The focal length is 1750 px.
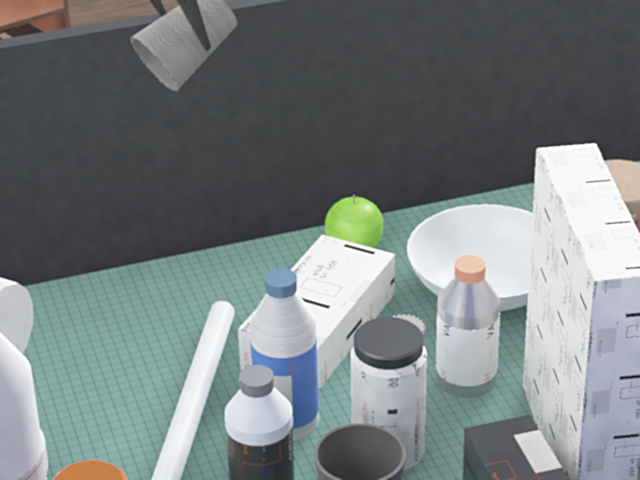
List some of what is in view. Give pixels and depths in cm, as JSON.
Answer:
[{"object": "bottle", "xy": [288, 347], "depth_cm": 160.6}]

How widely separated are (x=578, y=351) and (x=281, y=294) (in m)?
0.281

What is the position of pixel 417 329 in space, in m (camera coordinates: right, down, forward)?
(0.088, 0.081, 1.583)

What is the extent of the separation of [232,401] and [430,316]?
341 millimetres

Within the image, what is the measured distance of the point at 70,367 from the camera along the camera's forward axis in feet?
5.812

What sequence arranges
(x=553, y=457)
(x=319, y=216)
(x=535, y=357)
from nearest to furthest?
(x=553, y=457) → (x=535, y=357) → (x=319, y=216)

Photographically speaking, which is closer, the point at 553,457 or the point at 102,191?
the point at 553,457

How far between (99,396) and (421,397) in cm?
34.1

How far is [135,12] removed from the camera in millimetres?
4414

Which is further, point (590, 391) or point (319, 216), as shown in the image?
point (319, 216)

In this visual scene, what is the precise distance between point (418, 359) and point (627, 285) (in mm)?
236

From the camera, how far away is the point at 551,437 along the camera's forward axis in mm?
1618

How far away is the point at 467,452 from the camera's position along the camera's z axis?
1576 millimetres

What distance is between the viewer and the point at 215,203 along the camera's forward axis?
2.053 m

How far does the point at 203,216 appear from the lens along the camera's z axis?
2058 millimetres

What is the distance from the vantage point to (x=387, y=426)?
1591 millimetres

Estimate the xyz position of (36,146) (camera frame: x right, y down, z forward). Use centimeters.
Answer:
(-31.4, -10.4, 193.5)

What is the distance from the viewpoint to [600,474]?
1.528 meters
